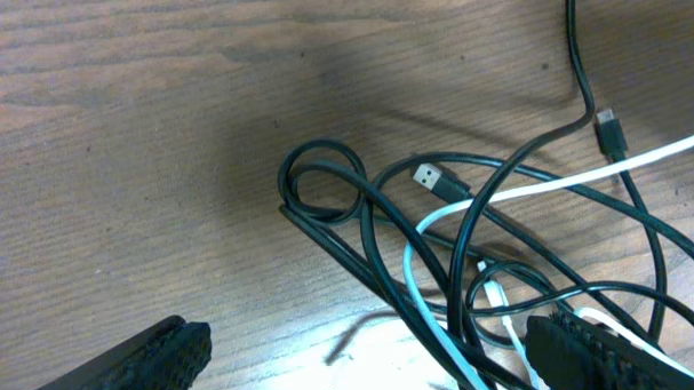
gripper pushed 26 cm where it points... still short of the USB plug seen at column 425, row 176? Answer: no
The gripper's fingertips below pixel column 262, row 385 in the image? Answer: no
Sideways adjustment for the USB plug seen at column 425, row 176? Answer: 3.2 cm right
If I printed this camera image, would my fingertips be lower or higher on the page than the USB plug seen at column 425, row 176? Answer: lower
